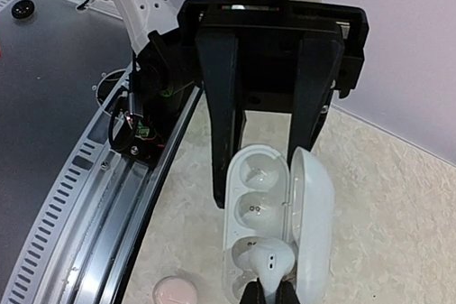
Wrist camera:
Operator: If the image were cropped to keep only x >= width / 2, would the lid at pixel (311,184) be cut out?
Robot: No.
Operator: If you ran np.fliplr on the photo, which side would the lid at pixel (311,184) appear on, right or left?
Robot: Left.
